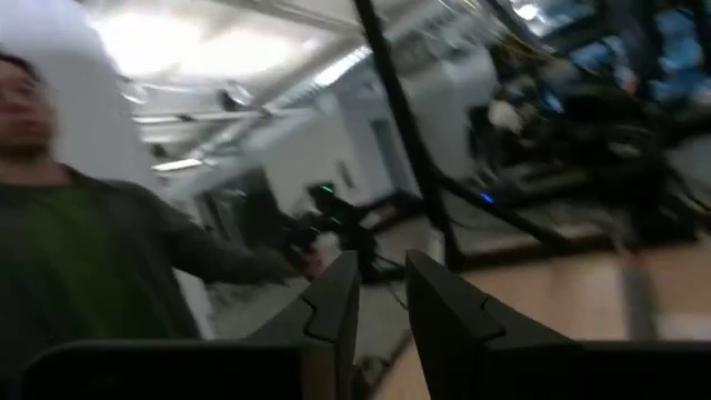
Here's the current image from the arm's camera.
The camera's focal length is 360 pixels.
d(the surface at (326, 225), the surface at (229, 72)): 3.91 m
less depth (the surface at (34, 33) vs the surface at (424, 95)): the surface at (34, 33)
the surface at (229, 72) range from camera: 4.20 m
